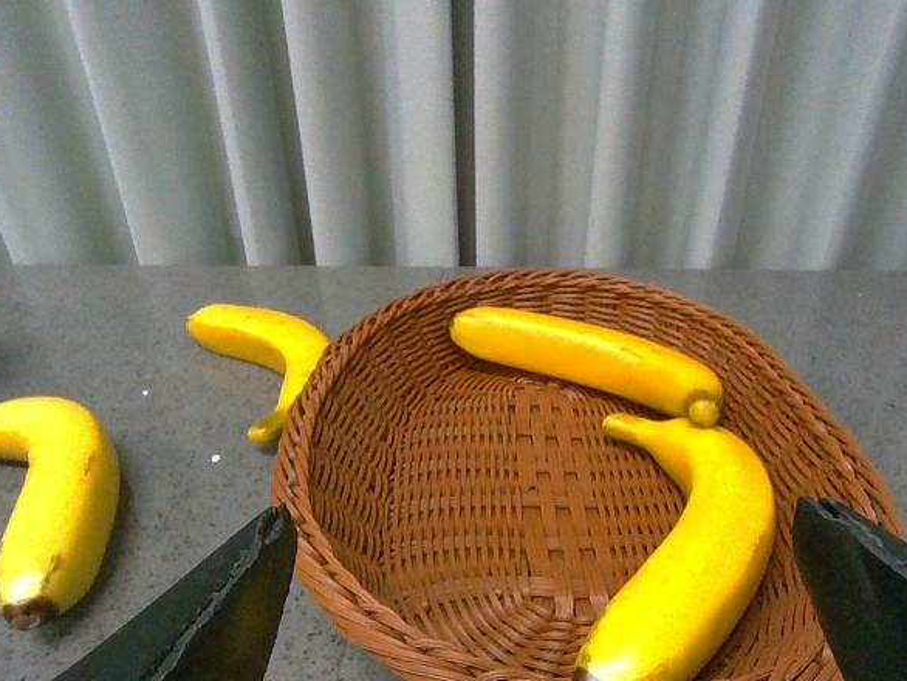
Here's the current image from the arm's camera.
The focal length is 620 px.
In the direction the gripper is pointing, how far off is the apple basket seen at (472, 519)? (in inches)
About 6 in, forward only.

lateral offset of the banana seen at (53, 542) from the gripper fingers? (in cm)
Maybe 19 cm to the left.

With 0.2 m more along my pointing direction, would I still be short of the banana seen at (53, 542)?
No

